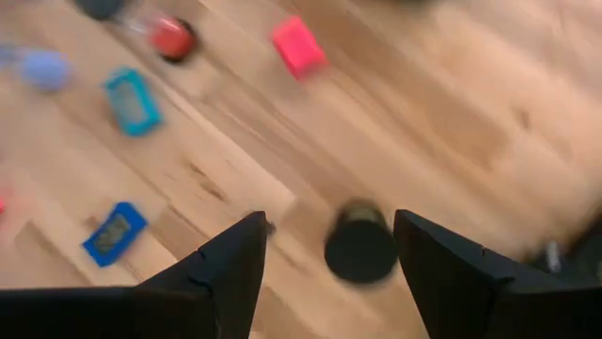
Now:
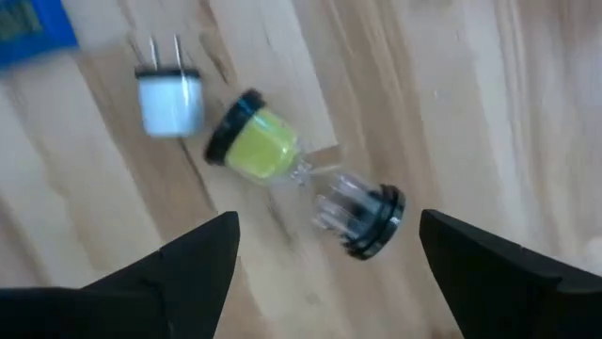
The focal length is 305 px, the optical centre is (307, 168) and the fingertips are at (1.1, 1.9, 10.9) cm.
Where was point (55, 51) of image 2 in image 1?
[139, 233]
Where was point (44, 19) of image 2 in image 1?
[129, 220]
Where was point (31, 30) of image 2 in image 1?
[126, 229]
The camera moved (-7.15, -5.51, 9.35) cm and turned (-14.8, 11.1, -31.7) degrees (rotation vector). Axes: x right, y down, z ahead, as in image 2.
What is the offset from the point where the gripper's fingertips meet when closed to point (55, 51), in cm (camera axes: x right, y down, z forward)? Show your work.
In image 1: (139, 233)
Lens distortion: small
Corrected for the turn = (139, 233) rotated by (14.8, -11.1, 31.7) degrees = (61, 29)
Shift in y = 29 - 51 = -22 px
Pixels from centre = 29 - 168 = -139 px
Depth = (focal length * move down - pixels from centre * move ahead) / shift = (305 * (-5.51) - (-139) * 9.35) / (-22) = (-1680.55 - (-1299.65)) / (-22) = -380.9 / (-22) = 17.3 cm
Right of the camera: about -14.6 cm
Down from the camera: about -6.8 cm
Offset = (right, down, depth) - fingertips = (-14.6, -6.8, 17.3) - (1.1, 1.9, 10.9) = (-15.7, -8.7, 6.4) cm
Between the fingers? no
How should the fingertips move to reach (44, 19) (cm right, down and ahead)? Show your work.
In image 1: (129, 220)
Lens distortion: small, but the point shifts too little to triangulate reliably
Depth: about 15.9 cm
Right of the camera: about -13.9 cm
Down from the camera: about -7.9 cm
Offset = (right, down, depth) - fingertips = (-13.9, -7.9, 15.9) - (1.1, 1.9, 10.9) = (-15.0, -9.8, 5.0) cm
Between the fingers? no
